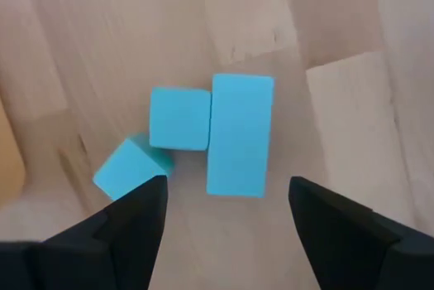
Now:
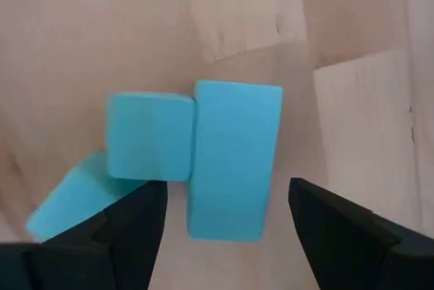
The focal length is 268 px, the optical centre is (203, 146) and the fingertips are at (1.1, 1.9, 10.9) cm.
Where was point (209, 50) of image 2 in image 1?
[223, 55]
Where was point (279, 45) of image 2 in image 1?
[277, 52]
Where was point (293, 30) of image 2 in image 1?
[287, 40]
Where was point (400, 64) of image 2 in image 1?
[378, 63]
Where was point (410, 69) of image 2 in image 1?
[387, 67]
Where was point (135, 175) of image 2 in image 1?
[169, 145]
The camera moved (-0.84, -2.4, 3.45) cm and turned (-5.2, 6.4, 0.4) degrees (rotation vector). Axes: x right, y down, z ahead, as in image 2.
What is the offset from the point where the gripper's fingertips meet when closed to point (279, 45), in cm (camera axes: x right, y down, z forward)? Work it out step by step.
In image 1: (277, 52)
Lens distortion: small
With the camera's turn undone = (277, 52) rotated by (5.2, -6.4, -0.4) degrees = (247, 26)
Parallax in x = 247 - 279 = -32 px
Pixels from centre = 247 - 203 = 44 px
Depth = (focal length × move right - pixels from centre × move ahead) / parallax = (268 × (-0.84) - 44 × 3.45) / (-32) = (-225.12 - 151.8) / (-32) = -376.92 / (-32) = 11.8 cm
Right of the camera = (x - centre x) × depth / focal length = (279 - 203) × 11.8 / 268 = 3.3 cm
Down from the camera = (y - centre y) × depth / focal length = (45 - 146) × 11.8 / 268 = -4.4 cm
From the fingertips = (right, down, depth) - fingertips = (3.3, -4.4, 11.8) - (1.1, 1.9, 10.9) = (2.2, -6.3, 0.9) cm
Between the fingers? no
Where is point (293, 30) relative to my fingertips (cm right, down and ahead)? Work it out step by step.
In image 1: (287, 40)
Lens distortion: small
With the camera's turn undone = (287, 40) rotated by (5.2, -6.4, -0.4) degrees = (257, 14)
Parallax in x = 257 - 293 = -36 px
Pixels from centre = 257 - 203 = 54 px
Depth = (focal length × move right - pixels from centre × move ahead) / parallax = (268 × (-0.84) - 54 × 3.45) / (-36) = (-225.12 - 186.3) / (-36) = -411.42 / (-36) = 11.4 cm
Right of the camera = (x - centre x) × depth / focal length = (293 - 203) × 11.4 / 268 = 3.8 cm
Down from the camera = (y - centre y) × depth / focal length = (30 - 146) × 11.4 / 268 = -4.9 cm
From the fingertips = (right, down, depth) - fingertips = (3.8, -4.9, 11.4) - (1.1, 1.9, 10.9) = (2.7, -6.8, 0.5) cm
Between the fingers? no
